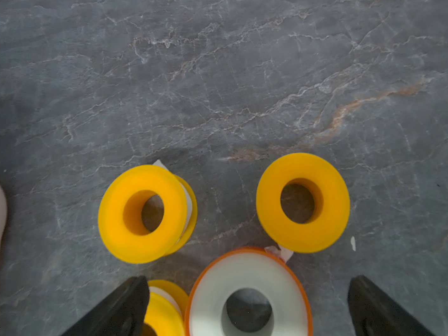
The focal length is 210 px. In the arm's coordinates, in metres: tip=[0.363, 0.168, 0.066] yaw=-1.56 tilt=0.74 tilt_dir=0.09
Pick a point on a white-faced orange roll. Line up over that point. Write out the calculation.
White-faced orange roll: at (247, 306)
Going straight down, the gripper lands at: (252, 273)
Gap right in the picture ≈ -0.005 m
Gap up in the picture ≈ -0.023 m
Picture right, in the arm's axes = (cos(yaw), sin(yaw)) = (cos(-1.56), sin(-1.56)) = (0.011, -1.000)
Picture up, in the arm's axes = (-sin(yaw), cos(yaw)) = (1.000, 0.011)
Move = gap right * picture right + gap up * picture up = -0.005 * (0.011, -1.000) + (-0.023) * (1.000, 0.011) = (-0.023, 0.005) m
Target = tip + move = (0.363, 0.168) + (-0.023, 0.005) = (0.340, 0.173) m
Length of the move = sqrt((-0.023)^2 + 0.005^2) = 0.024 m
Lined up already (within 0.02 m)? 0.024 >= 0.02, so no
